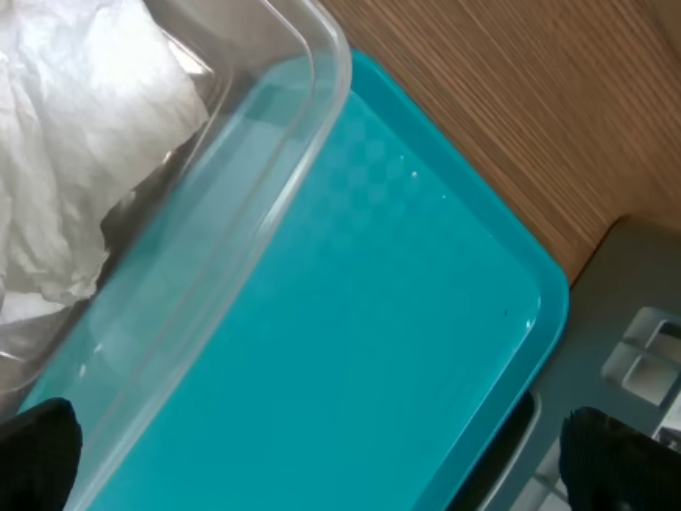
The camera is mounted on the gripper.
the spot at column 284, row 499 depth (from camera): 32.3 cm
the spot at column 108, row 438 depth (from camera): 15.3 cm
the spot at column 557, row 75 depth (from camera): 34.8 cm
